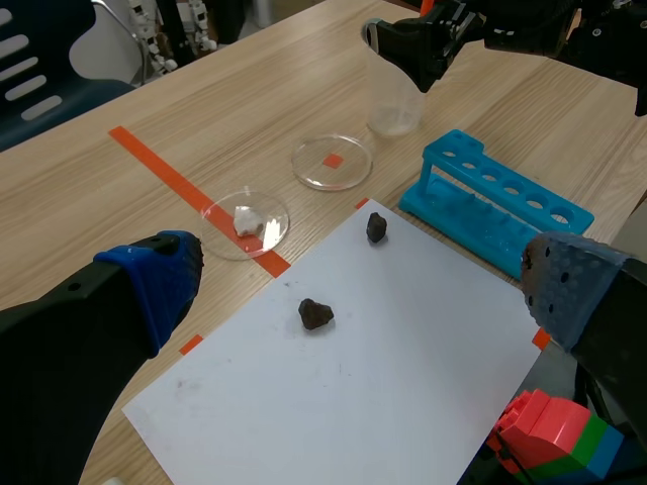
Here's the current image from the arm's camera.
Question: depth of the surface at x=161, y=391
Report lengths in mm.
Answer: 306 millimeters.

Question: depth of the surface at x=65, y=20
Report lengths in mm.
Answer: 961 millimeters.

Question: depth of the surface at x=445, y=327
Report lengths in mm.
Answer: 336 millimeters.

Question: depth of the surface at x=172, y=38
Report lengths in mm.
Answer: 1813 millimeters.

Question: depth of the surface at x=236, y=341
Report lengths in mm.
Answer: 331 millimeters.

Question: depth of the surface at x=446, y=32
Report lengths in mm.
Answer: 298 millimeters.

